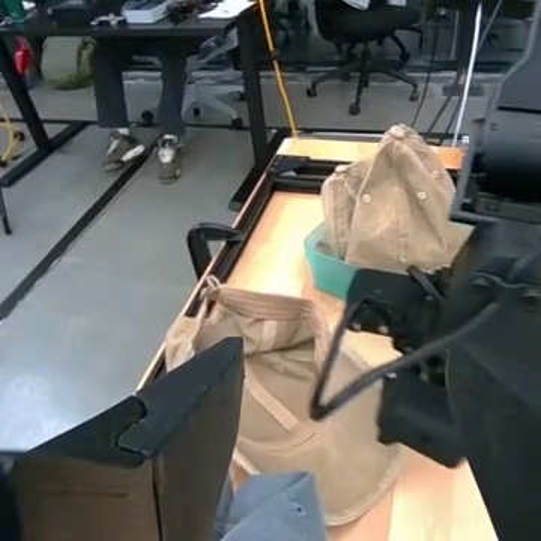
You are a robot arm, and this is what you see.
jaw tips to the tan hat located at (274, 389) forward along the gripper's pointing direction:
336 mm.
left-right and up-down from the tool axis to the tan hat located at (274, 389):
Left by 31 mm / down by 228 mm.
